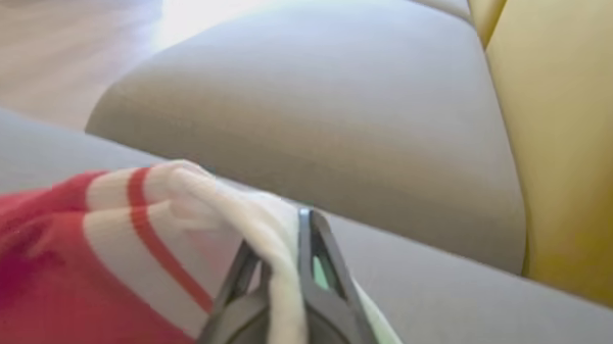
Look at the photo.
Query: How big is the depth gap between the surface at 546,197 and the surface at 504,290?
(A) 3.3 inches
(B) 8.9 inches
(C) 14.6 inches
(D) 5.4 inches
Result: B
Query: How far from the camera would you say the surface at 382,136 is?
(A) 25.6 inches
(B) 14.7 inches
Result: A
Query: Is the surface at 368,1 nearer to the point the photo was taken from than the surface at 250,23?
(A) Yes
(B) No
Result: B
